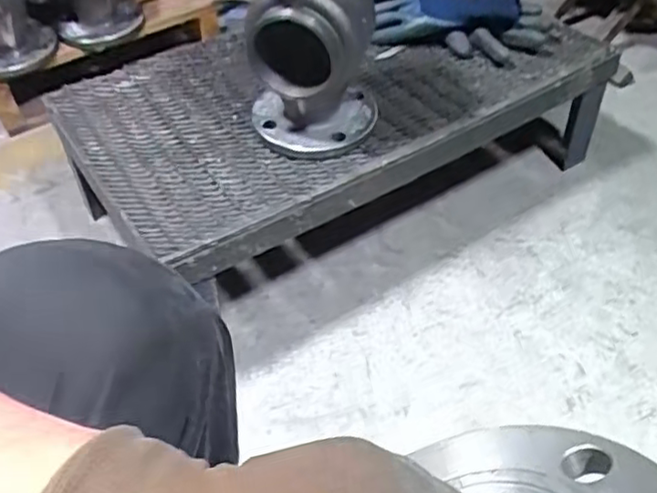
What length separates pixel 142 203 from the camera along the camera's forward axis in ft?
2.611

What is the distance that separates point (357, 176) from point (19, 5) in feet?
2.417

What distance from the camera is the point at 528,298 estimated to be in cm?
90.8

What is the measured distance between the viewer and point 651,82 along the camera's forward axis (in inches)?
48.42

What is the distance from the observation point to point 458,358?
851mm

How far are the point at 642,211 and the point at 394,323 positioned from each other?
0.435 m

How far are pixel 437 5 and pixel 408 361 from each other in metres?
0.536

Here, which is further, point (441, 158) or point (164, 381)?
point (441, 158)

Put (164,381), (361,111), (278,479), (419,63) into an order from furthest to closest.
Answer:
(419,63) → (361,111) → (164,381) → (278,479)

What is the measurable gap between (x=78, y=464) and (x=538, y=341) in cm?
74.4

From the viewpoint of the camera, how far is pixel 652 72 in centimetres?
124.6

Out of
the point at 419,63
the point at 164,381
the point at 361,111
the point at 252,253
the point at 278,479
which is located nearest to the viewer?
the point at 278,479

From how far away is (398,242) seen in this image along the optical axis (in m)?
0.989

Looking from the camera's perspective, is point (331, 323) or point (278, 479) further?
point (331, 323)

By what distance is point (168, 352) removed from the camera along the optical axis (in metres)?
0.325

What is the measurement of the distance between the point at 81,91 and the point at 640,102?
92.8 cm

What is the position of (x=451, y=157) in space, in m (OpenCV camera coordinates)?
(0.159, -0.116, 0.878)

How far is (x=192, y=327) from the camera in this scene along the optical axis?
340mm

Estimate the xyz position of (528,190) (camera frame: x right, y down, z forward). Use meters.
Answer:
(0.306, -0.086, 1.032)

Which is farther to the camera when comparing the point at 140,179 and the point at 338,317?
the point at 338,317

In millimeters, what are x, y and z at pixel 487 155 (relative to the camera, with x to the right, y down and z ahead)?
(249, -142, 1058)

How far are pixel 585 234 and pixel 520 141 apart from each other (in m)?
0.215

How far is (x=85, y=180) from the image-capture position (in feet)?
2.924
